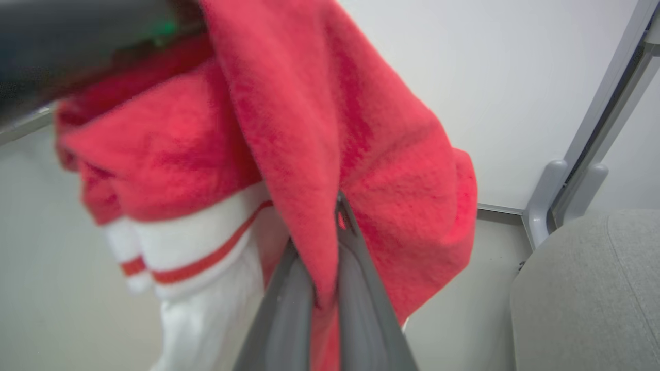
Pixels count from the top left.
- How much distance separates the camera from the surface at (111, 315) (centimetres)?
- Depth: 61.4 centimetres.
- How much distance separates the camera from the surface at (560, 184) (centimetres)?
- Depth: 58.0 centimetres.
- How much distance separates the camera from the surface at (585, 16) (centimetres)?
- Depth: 39.1 centimetres.
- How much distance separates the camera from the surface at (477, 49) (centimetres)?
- Depth: 47.8 centimetres.
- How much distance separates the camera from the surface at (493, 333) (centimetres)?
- Depth: 50.7 centimetres.
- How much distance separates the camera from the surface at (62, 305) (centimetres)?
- Depth: 64.7 centimetres.
